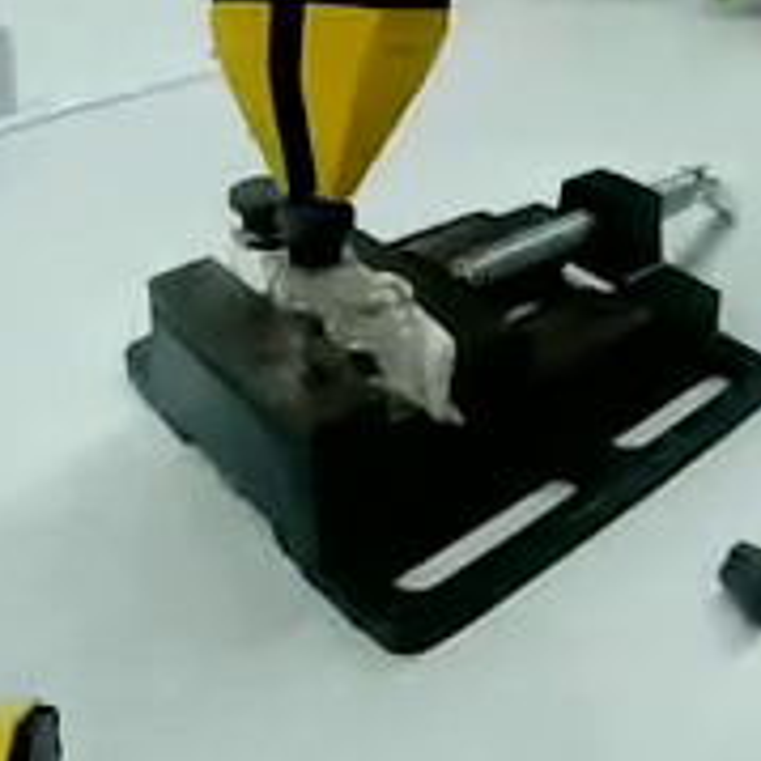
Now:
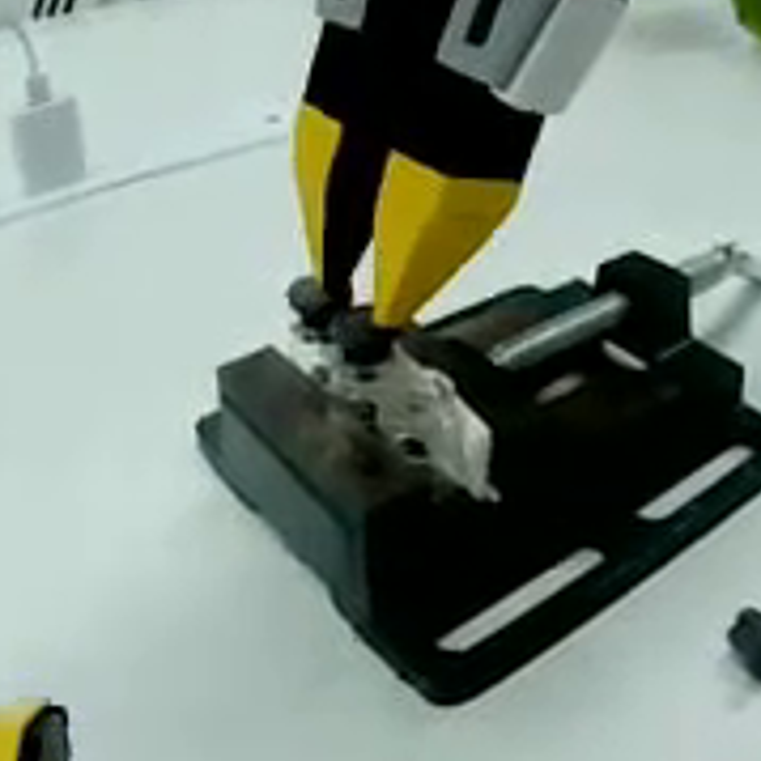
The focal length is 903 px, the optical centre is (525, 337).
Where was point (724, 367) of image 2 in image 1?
[699, 292]
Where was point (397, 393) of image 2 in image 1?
[348, 297]
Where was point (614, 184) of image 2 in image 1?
[572, 119]
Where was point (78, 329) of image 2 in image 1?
[2, 259]
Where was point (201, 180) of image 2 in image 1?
[137, 114]
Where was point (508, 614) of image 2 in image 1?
[474, 550]
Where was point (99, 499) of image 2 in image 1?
[18, 432]
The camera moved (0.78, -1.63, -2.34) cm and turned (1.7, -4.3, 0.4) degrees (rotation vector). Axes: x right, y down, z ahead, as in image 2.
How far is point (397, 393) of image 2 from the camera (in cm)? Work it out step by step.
Same point in image 1: (348, 297)
Lens distortion: small
With the camera's turn undone = (348, 297) rotated by (-1.7, 4.3, -0.4) degrees = (417, 325)
Disparity in y = 325 − 393 = -68 px
Pixels from centre = 325 − 337 = -12 px
Depth = (focal length × move down − pixels from centre × move ahead) / disparity = (903 × (-1.63) − (-12) × (-2.34)) / (-68) = (-1471.89 − 28.08) / (-68) = -1499.97 / (-68) = 22.1 cm
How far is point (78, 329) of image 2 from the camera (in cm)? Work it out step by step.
Same point in image 1: (2, 259)
Lens distortion: too large to triangulate
Estimated depth ≈ 34.1 cm
